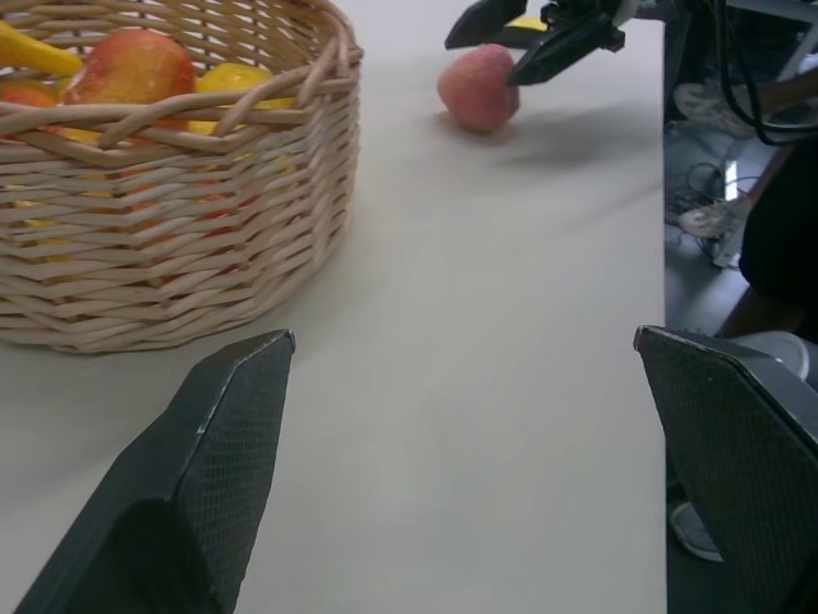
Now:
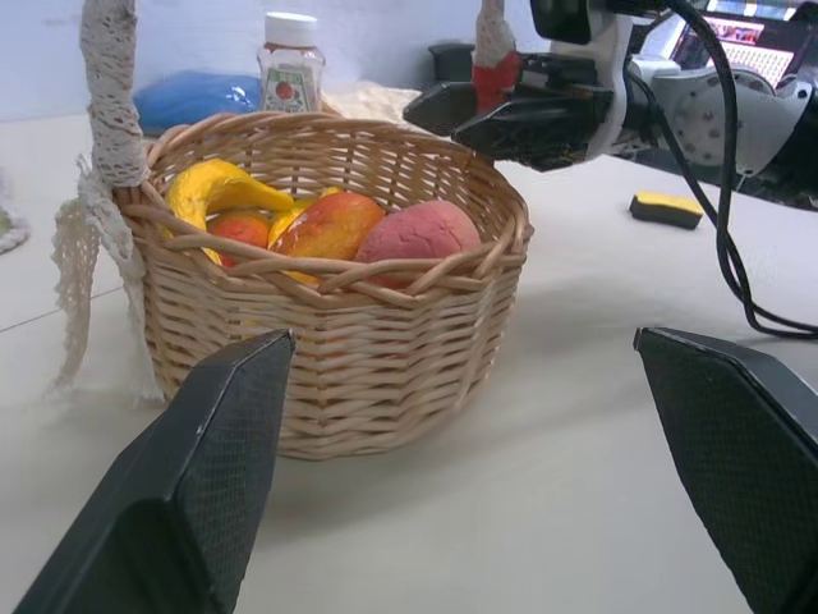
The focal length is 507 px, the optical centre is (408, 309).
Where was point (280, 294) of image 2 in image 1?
[52, 160]
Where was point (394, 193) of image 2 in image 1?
[208, 38]
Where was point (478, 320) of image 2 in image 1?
[313, 160]
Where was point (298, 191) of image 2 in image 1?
[85, 49]
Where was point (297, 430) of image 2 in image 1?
[139, 319]
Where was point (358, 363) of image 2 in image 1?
[182, 230]
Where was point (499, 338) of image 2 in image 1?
[347, 179]
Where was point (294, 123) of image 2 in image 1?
out of view
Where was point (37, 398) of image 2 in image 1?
out of view
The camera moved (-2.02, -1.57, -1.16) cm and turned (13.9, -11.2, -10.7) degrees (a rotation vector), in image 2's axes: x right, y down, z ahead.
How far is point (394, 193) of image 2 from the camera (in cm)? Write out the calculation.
Match in image 1: (208, 38)
Lens distortion: small
Corrected for the turn = (208, 38) rotated by (-13.9, 11.2, 10.7) degrees = (363, 170)
Shift in x = 363 - 394 = -31 px
Pixels from centre = 363 - 408 = -45 px
Depth = (focal length * move right - pixels from centre * move ahead) / shift = (507 * (-2.02) - (-45) * (-1.16)) / (-31) = (-1024.14 - 52.2) / (-31) = -1076.34 / (-31) = 34.7 cm
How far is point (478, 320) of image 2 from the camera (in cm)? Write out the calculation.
Match in image 1: (313, 160)
Lens distortion: small
Corrected for the turn = (313, 160) rotated by (-13.9, 11.2, 10.7) degrees = (431, 283)
Shift in x = 431 - 478 = -47 px
Pixels from centre = 431 - 408 = 23 px
Depth = (focal length * move right - pixels from centre * move ahead) / shift = (507 * (-2.02) - 23 * (-1.16)) / (-47) = (-1024.14 - (-26.68)) / (-47) = -997.46 / (-47) = 21.2 cm
